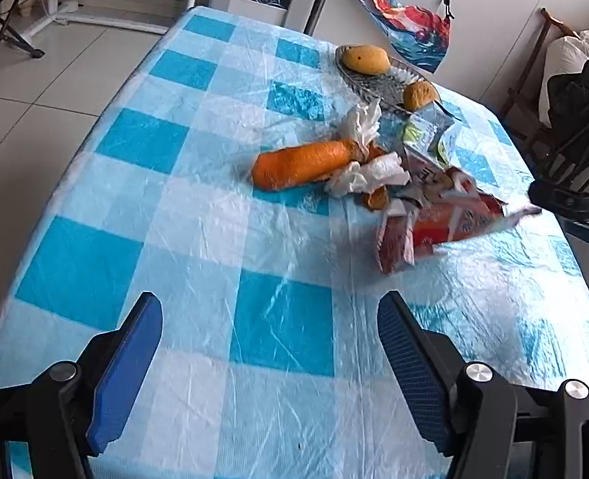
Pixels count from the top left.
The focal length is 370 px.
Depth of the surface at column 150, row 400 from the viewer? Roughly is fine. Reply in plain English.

Roughly 140 mm from the viewpoint.

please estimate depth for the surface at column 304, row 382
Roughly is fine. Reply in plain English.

Roughly 171 mm.

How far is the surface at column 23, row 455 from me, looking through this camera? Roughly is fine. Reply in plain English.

Looks like 103 mm.

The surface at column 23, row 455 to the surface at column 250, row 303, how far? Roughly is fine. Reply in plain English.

Looks like 136 mm.

